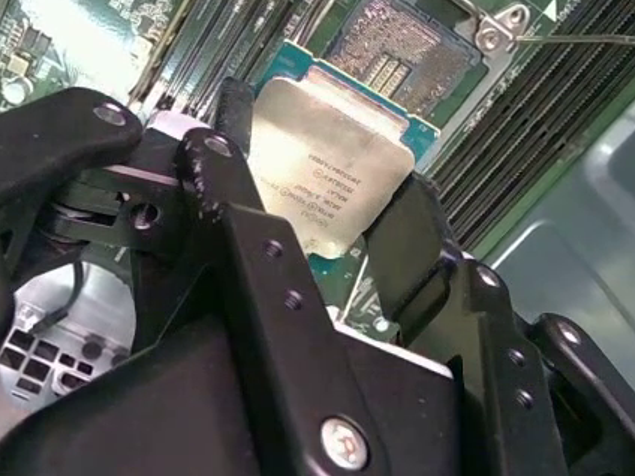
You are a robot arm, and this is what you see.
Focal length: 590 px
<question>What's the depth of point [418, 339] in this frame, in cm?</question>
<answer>12.1 centimetres.</answer>
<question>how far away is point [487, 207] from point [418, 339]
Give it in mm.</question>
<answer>158 millimetres.</answer>
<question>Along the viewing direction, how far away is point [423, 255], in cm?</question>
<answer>13.2 centimetres.</answer>
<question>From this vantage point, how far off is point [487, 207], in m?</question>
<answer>0.265 metres.</answer>
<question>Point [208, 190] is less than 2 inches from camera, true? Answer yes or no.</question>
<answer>No.</answer>
